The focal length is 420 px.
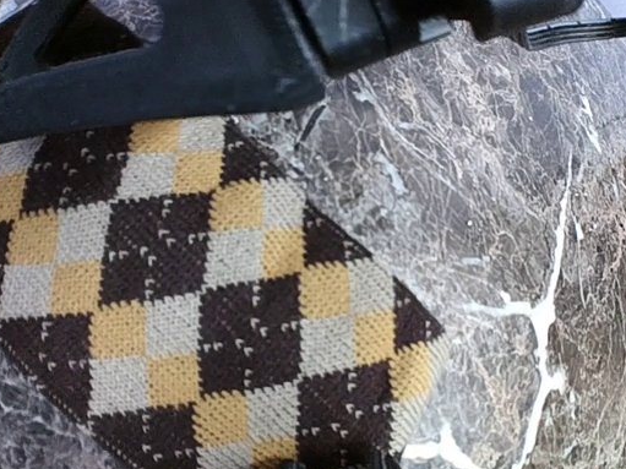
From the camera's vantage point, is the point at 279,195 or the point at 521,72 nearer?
the point at 279,195

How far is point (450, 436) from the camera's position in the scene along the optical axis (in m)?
0.116

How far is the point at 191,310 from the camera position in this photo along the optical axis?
9.3 centimetres

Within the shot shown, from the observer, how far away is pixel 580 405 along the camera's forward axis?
14.3 centimetres

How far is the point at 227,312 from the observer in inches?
3.74

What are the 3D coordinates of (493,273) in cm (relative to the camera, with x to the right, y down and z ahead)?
(6.5, 1.4, 14.2)

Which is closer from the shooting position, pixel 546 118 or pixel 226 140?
pixel 226 140

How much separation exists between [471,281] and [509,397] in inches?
1.75

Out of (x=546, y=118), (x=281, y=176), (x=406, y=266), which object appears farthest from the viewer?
(x=546, y=118)

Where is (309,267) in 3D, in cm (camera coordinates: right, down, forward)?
(-0.1, 0.8, 10.3)

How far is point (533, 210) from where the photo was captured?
0.163 m

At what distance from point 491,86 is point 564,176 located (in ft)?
0.189

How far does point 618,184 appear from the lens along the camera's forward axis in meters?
0.208

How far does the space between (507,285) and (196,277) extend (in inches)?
4.36

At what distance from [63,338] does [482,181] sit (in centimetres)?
14.9

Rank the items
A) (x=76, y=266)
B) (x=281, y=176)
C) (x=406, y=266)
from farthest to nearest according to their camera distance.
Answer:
1. (x=406, y=266)
2. (x=281, y=176)
3. (x=76, y=266)

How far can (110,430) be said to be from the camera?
0.081m

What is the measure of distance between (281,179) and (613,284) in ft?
0.588

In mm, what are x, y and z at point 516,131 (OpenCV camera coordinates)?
(93, -48, 175)

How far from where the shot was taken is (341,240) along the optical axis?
107 mm

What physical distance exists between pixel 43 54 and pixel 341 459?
0.126 m

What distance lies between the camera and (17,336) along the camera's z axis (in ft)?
0.263

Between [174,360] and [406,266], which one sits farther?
[406,266]
